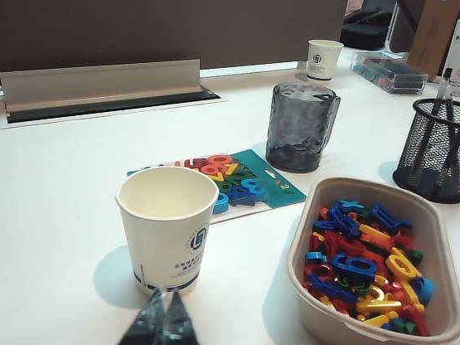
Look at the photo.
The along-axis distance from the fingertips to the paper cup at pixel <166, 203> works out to 188 millimeters.
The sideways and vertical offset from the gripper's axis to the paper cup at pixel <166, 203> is 22 millimeters left and 107 millimeters down.
